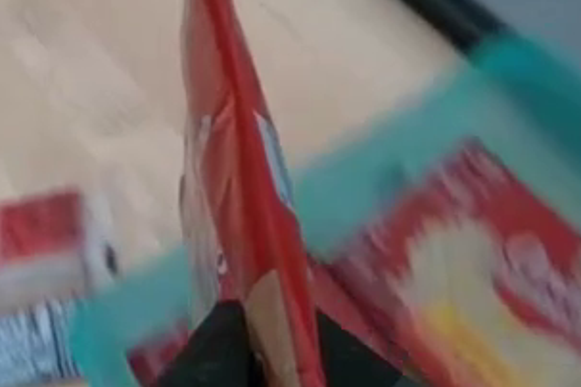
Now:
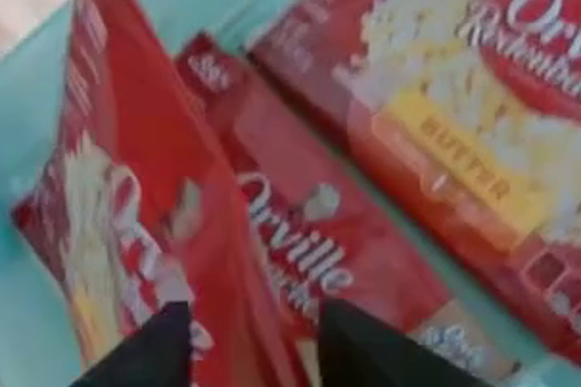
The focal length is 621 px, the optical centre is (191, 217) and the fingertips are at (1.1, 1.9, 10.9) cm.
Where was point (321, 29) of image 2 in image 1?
[380, 252]
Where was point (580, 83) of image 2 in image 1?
[559, 311]
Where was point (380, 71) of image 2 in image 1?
[422, 288]
